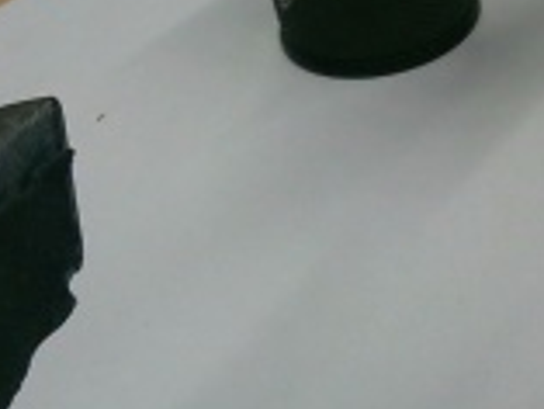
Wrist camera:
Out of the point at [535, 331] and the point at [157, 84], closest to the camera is the point at [535, 331].
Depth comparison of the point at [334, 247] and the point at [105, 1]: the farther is the point at [105, 1].
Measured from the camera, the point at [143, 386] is 8 inches away.
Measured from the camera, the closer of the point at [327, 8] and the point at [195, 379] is the point at [195, 379].
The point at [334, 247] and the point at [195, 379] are 2 inches apart.
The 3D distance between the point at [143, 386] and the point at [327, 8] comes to 6 inches.
